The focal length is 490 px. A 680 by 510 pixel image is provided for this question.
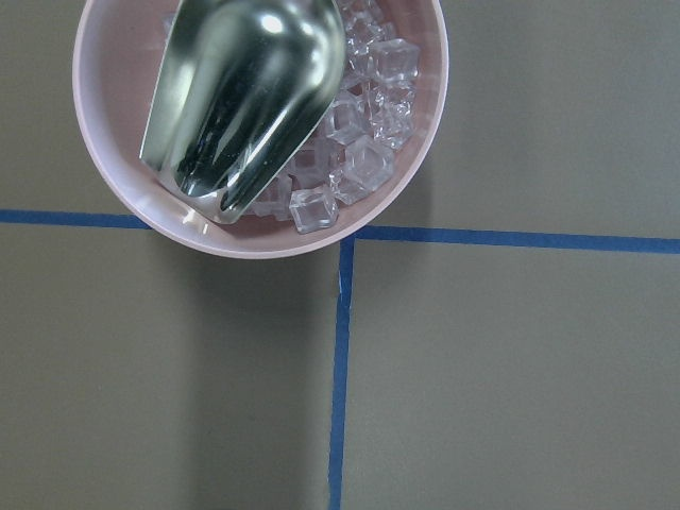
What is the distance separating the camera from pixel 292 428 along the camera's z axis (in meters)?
0.355

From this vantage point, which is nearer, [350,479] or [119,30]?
[119,30]

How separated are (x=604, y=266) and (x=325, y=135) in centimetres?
21.1

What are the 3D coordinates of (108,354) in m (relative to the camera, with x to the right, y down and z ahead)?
(-0.173, 0.075, 0.365)

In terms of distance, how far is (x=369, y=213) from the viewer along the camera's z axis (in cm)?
25.5

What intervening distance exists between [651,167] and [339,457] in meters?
0.298

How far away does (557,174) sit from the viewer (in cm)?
34.1

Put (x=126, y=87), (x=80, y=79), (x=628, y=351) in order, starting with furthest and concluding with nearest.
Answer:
1. (x=628, y=351)
2. (x=126, y=87)
3. (x=80, y=79)

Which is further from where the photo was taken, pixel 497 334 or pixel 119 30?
pixel 497 334

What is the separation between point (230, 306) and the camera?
1.174 feet

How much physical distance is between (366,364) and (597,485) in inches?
7.11

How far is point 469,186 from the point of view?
13.57 inches

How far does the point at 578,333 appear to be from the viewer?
0.341 m

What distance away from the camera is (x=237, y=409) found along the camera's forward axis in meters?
0.358

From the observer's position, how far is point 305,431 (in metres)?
0.355

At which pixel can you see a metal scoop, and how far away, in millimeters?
(239, 96), 273 millimeters

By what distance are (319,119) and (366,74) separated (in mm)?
51

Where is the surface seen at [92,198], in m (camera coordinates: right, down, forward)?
(-0.185, -0.041, 0.365)
